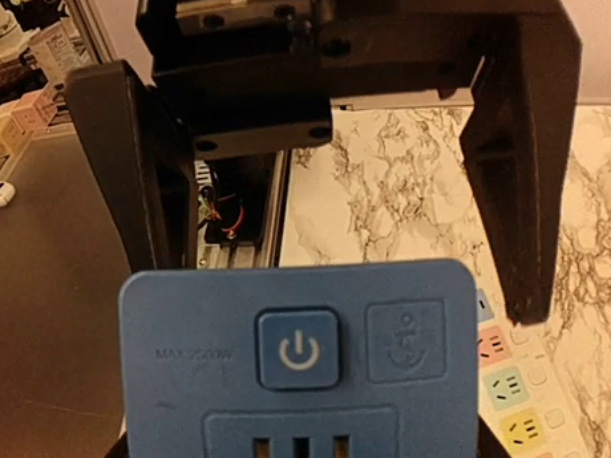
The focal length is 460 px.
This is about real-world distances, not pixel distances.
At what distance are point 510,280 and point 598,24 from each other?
0.70m

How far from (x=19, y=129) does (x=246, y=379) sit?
2.938 ft

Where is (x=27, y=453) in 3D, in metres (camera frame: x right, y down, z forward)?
(-0.292, 0.244, 0.386)

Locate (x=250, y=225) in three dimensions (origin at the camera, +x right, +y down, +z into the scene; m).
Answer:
(-0.065, -0.005, 0.536)

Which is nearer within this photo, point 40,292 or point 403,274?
point 403,274

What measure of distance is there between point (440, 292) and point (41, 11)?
1.29m

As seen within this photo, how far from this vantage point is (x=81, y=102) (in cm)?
10.2

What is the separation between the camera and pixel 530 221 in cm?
10.7

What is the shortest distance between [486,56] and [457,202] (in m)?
0.43

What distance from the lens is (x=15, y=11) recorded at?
98.9 cm

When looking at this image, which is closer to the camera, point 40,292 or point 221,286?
point 221,286

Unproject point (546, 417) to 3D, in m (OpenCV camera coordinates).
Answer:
(0.202, 0.159, 0.326)

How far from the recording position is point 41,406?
42.1 centimetres

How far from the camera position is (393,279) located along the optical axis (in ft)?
0.23

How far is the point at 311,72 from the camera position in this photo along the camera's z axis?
133mm

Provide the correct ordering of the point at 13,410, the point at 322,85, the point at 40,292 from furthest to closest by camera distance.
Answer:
the point at 40,292
the point at 13,410
the point at 322,85

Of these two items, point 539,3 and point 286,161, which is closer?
point 539,3

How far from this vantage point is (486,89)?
12.9 centimetres

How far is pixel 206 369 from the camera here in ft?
0.23

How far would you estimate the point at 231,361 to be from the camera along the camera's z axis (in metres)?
0.07

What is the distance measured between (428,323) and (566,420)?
0.35 metres

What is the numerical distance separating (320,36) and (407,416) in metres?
0.09

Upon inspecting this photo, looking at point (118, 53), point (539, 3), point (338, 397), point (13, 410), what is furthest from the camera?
point (118, 53)
